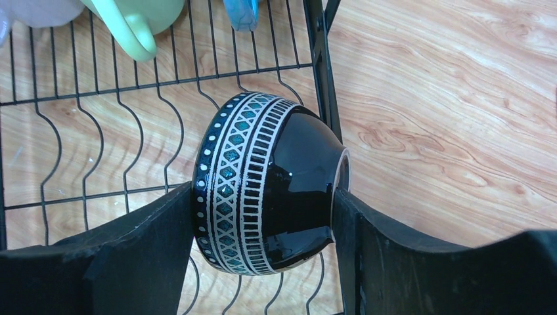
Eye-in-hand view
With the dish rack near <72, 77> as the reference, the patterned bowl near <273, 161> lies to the right in the picture.
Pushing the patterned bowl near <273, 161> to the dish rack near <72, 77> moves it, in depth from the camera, farther
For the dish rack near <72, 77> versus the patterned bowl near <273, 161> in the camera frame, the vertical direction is up.
